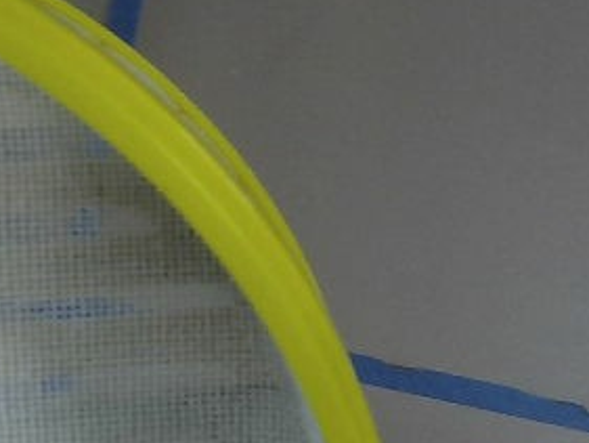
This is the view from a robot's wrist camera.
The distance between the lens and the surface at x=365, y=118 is 319 mm.
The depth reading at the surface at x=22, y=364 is 165 mm.
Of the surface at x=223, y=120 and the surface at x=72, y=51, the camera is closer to the surface at x=72, y=51.
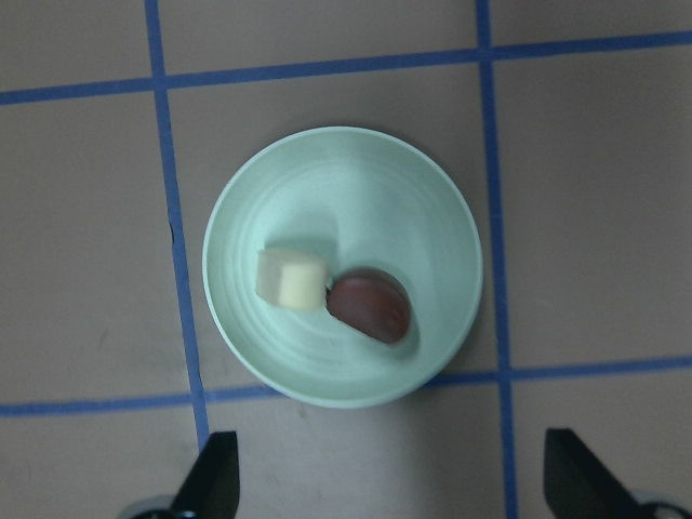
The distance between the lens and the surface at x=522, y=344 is 389 mm.
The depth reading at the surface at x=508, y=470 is 401 mm.
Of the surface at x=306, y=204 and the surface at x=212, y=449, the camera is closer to the surface at x=212, y=449.
